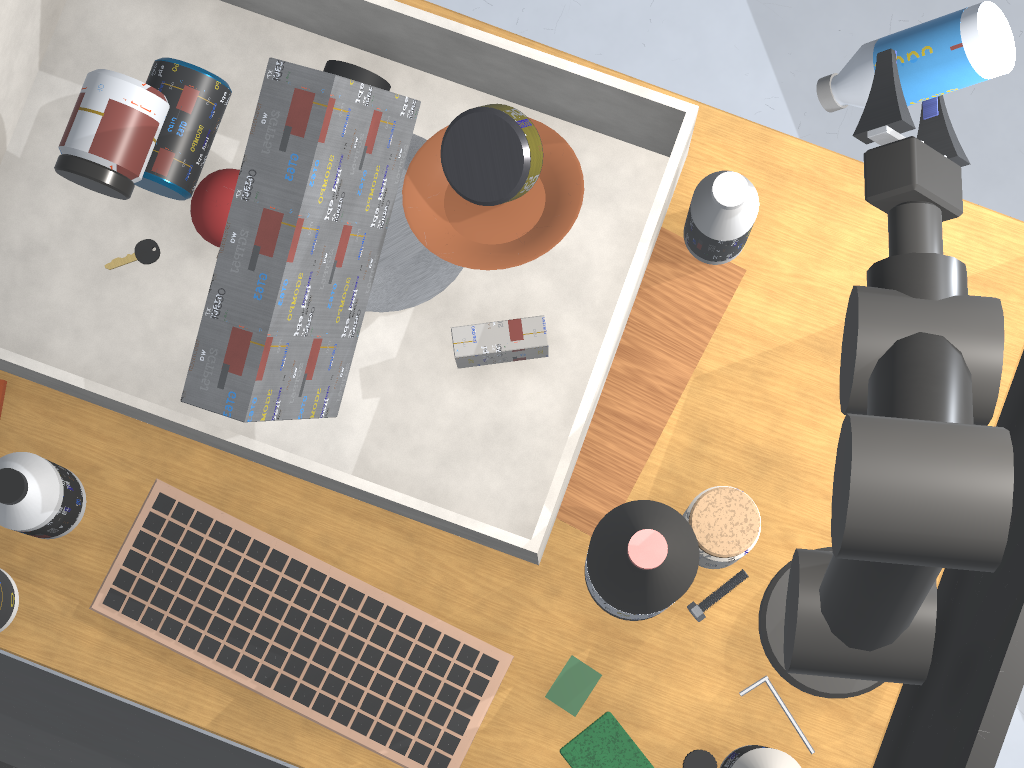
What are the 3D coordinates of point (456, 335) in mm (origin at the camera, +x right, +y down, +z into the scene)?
(-49, -43, 1955)

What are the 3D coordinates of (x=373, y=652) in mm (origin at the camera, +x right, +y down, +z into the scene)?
(-122, 237, 1971)

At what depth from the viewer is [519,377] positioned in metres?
2.017

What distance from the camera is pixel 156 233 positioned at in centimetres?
204.2

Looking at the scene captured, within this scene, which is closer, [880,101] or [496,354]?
[880,101]

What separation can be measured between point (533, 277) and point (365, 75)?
0.776 ft

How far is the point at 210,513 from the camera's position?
199.4 centimetres

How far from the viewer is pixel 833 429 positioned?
6.587 ft

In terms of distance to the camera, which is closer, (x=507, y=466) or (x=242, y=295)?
(x=242, y=295)

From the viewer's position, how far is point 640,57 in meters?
2.843

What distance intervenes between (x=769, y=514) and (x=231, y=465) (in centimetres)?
48.6

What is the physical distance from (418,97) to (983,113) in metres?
1.032

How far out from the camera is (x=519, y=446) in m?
2.008

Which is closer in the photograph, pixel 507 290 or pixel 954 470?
pixel 954 470

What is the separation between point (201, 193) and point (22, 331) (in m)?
0.216

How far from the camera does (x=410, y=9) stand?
1.894m

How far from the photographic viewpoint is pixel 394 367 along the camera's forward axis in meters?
2.020
